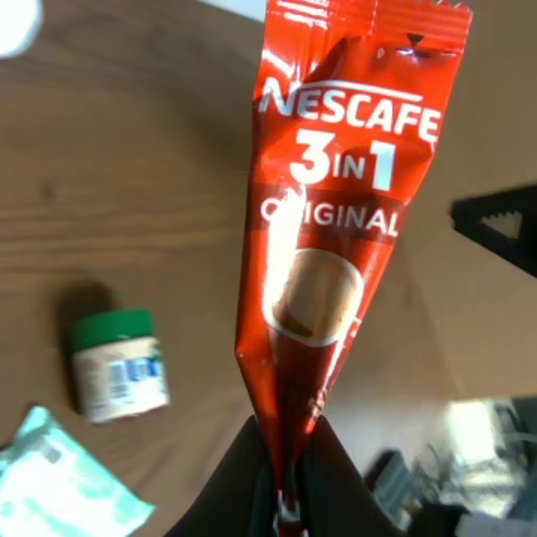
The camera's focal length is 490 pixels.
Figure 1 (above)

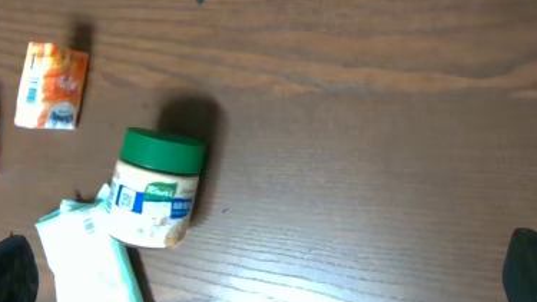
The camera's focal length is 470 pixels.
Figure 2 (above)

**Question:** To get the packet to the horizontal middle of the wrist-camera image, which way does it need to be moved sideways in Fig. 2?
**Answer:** Right.

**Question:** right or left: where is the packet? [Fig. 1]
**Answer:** Right.

